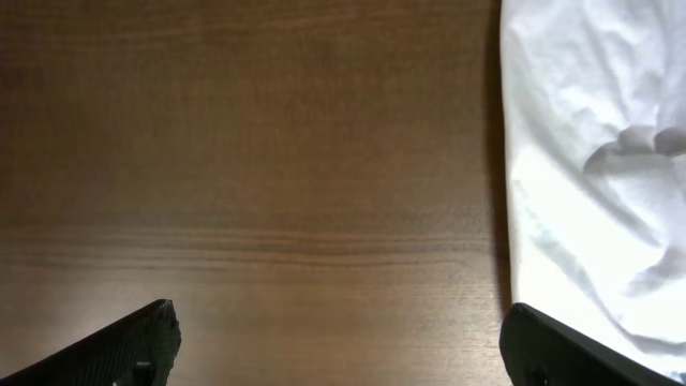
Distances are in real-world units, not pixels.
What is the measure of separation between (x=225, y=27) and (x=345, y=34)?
8.5 centimetres

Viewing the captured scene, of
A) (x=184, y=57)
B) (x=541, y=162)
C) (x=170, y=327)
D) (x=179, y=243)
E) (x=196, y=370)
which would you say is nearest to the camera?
(x=170, y=327)

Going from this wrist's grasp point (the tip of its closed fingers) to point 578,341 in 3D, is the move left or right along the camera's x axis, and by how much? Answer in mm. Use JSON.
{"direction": "right", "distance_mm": 48}

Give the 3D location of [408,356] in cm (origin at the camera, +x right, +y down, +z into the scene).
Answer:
(5.7, 13.7, 28.7)

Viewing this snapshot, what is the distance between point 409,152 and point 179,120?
17.3cm

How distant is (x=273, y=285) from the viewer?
0.283 meters

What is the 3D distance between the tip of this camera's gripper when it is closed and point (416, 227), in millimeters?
178

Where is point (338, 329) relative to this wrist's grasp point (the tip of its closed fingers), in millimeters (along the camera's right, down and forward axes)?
(-1, 79, 192)

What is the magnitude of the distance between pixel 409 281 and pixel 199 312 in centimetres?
17.8

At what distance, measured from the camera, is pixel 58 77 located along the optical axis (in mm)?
261

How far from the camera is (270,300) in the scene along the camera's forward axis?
286mm

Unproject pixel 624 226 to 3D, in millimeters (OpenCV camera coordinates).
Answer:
(186, 23, 225)

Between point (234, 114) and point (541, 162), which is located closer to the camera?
point (541, 162)

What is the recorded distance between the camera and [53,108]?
267mm

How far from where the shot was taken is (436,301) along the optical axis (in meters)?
0.275

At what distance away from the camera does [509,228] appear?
242 millimetres

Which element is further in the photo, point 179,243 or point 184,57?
point 179,243

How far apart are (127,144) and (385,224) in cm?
20.9

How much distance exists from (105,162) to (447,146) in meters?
0.263

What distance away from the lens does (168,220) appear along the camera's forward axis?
27.8 centimetres

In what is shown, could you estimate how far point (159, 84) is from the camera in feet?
0.839

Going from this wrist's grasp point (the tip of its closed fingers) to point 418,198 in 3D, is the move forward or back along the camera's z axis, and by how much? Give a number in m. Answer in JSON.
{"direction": "forward", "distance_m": 0.163}

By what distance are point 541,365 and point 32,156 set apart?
36.0cm

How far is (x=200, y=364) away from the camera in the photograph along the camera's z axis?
1.005 ft

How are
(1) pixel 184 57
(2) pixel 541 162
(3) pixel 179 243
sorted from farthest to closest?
(3) pixel 179 243, (1) pixel 184 57, (2) pixel 541 162

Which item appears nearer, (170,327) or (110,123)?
(170,327)

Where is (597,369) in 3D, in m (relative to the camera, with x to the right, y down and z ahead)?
(0.046, 0.032, 0.062)
